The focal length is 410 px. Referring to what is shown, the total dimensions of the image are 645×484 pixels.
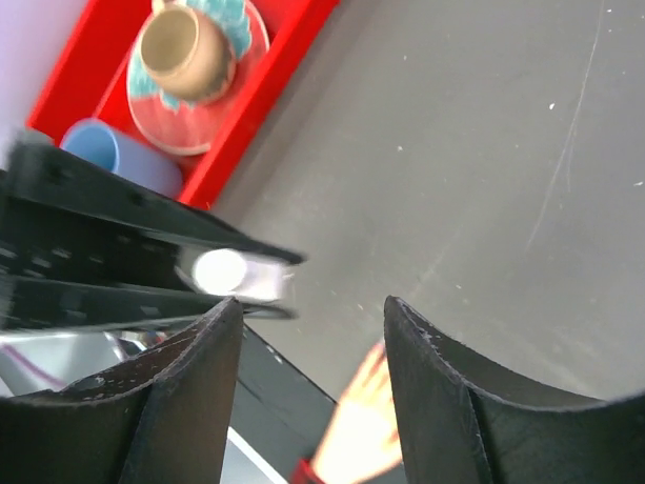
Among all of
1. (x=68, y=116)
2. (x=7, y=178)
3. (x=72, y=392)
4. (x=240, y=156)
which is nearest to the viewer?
(x=72, y=392)

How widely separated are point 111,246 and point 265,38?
40.4cm

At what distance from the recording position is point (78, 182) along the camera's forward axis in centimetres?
16.2

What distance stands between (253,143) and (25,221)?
39.8cm

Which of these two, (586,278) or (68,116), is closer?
(586,278)

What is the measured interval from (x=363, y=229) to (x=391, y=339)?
0.355 meters

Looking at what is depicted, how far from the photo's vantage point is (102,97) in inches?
23.95

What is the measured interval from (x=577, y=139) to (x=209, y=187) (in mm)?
413

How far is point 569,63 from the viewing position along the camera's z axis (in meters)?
0.425

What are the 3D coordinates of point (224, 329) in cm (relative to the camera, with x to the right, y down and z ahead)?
(-2.9, 2.6, 12.0)

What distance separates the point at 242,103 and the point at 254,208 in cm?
13.3

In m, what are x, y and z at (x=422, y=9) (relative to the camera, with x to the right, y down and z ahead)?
(0.116, -0.270, 0.479)

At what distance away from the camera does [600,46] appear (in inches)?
16.44

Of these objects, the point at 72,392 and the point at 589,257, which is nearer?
the point at 72,392

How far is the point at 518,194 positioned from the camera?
1.419ft

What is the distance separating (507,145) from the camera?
1.440ft

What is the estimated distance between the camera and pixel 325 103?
20.03 inches

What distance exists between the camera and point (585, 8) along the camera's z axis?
424mm

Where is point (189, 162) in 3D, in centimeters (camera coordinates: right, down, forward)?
(-17.9, -10.7, 55.9)

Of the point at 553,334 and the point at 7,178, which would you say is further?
the point at 553,334

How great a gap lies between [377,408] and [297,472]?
0.121m

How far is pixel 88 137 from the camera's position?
0.471 metres

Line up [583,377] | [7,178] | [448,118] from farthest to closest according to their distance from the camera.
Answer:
[448,118] → [583,377] → [7,178]
